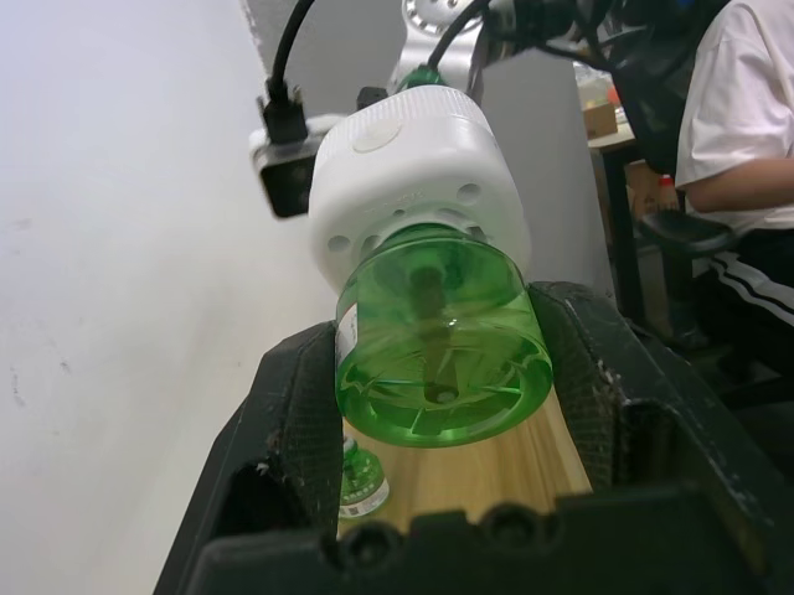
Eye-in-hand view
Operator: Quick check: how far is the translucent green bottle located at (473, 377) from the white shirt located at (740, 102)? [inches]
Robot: Roughly 38in in a straight line.
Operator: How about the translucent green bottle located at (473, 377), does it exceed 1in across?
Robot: Yep
